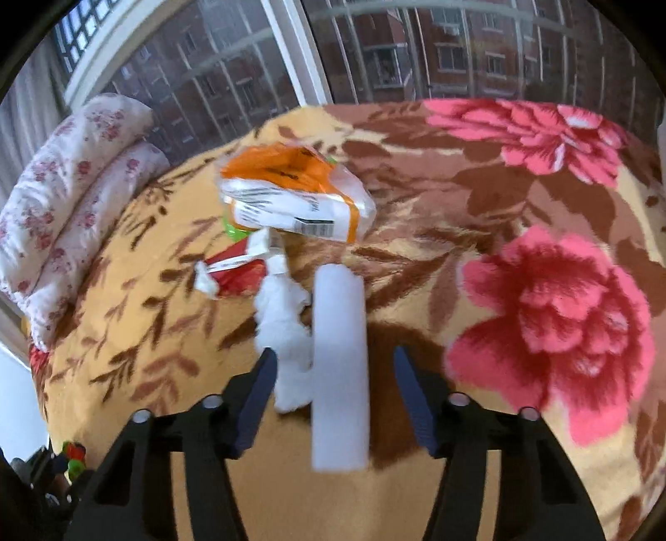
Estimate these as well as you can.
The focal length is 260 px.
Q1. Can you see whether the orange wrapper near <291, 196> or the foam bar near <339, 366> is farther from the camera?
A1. the orange wrapper

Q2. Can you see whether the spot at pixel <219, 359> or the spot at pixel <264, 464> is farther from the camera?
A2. the spot at pixel <219, 359>

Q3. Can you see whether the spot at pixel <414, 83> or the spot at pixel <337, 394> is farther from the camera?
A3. the spot at pixel <414, 83>

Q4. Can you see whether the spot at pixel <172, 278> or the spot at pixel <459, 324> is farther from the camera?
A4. the spot at pixel <172, 278>

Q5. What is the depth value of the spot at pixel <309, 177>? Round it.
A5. 6 inches

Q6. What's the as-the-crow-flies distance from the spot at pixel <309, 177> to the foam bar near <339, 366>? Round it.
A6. 5 inches

